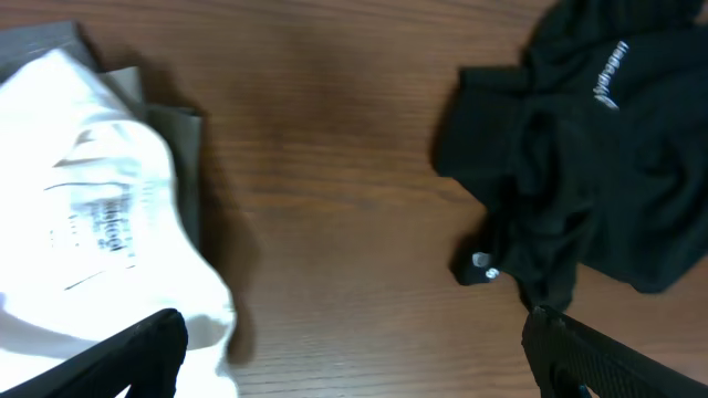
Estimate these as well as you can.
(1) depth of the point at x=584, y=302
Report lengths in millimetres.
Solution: I'd say 349 millimetres.
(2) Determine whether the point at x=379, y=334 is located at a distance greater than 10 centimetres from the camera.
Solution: Yep.
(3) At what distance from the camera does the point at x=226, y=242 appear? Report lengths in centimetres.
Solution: Looks like 30.5 centimetres.
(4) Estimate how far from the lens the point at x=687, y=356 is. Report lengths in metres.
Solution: Depth: 0.356 metres.
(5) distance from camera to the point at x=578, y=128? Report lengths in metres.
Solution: The depth is 0.295 metres.
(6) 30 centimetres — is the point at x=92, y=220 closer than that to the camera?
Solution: Yep.
